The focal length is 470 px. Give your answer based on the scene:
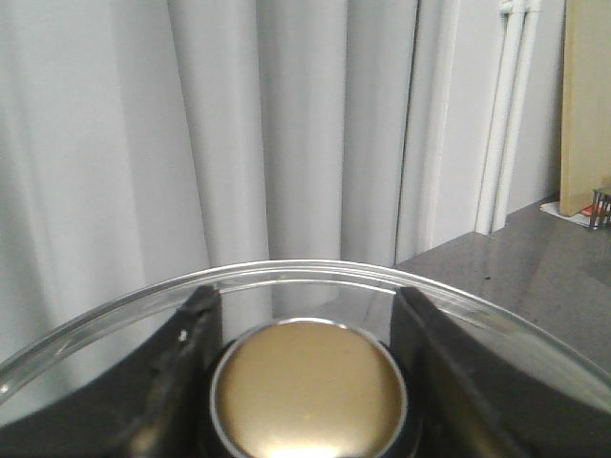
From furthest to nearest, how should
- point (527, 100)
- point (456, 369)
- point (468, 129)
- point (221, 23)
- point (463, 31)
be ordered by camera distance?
point (527, 100) > point (468, 129) > point (463, 31) > point (221, 23) > point (456, 369)

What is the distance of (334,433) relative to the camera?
0.275 ft

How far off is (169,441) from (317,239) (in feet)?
1.730

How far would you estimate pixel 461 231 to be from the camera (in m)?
0.825

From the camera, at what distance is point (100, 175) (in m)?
0.392

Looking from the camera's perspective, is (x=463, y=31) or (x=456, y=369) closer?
(x=456, y=369)

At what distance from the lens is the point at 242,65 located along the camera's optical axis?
0.446m

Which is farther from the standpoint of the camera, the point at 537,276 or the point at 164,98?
the point at 537,276

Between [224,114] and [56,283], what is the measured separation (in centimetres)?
21.9

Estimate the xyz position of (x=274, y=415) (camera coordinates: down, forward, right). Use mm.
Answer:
(37, 86, -6)

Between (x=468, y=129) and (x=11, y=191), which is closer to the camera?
(x=11, y=191)

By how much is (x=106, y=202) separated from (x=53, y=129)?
2.78 inches

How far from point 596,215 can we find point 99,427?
97.8 cm

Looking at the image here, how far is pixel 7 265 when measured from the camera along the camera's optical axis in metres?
0.403

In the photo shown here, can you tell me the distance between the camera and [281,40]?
496 millimetres

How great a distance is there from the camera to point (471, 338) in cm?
8.6

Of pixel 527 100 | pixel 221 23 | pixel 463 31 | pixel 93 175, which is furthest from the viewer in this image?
pixel 527 100

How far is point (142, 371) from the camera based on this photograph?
0.077 meters

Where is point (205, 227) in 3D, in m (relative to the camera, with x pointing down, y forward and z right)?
(0.019, 0.488, -0.104)

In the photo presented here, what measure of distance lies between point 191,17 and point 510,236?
0.639 m

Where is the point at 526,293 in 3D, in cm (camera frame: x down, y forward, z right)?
(11.4, 64.4, 29.9)

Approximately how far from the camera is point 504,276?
68.5 centimetres

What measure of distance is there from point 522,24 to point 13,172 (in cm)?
70.3
